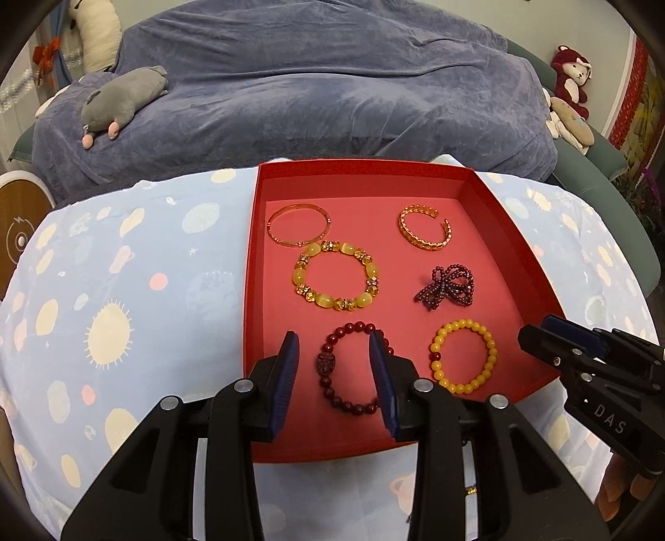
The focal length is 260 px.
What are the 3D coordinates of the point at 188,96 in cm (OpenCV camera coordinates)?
(-52.2, -62.5, 65.3)

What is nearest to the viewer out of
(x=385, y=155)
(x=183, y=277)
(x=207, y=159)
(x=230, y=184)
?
(x=183, y=277)

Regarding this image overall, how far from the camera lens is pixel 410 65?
805 mm

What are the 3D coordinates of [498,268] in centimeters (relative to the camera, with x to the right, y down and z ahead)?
(17.4, -0.2, 22.8)

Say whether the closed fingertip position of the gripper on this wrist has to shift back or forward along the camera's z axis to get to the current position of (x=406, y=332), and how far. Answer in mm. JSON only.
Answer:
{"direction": "forward", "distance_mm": 56}

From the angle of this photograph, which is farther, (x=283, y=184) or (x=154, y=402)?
(x=283, y=184)

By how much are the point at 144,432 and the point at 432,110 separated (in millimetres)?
927

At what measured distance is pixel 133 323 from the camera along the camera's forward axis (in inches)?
6.61

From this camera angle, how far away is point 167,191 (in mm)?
269

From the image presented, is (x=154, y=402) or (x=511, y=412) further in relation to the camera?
(x=154, y=402)

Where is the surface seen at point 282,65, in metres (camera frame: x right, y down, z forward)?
(-0.206, -0.826, 0.776)

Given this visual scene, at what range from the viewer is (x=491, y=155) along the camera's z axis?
73.8cm

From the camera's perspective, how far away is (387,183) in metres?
0.26

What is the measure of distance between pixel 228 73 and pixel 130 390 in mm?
1147

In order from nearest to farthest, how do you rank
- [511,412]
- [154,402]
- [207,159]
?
[511,412] → [154,402] → [207,159]

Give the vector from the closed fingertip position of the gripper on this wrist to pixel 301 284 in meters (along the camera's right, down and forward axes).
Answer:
(-0.024, -0.024, 0.066)

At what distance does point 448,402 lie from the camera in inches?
2.60

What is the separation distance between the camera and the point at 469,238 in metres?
0.25

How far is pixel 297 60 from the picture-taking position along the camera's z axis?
769 millimetres

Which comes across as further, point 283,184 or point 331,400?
point 283,184

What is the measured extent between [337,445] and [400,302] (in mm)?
120

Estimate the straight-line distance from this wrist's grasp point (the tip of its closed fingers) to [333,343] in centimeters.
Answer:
4.7

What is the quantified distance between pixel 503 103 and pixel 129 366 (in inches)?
53.31

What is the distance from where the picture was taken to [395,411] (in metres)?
0.07

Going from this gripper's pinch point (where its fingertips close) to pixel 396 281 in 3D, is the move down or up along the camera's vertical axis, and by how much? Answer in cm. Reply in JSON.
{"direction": "up", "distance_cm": 2.6}

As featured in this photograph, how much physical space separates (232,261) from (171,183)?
183 mm

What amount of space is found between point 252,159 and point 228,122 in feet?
0.44
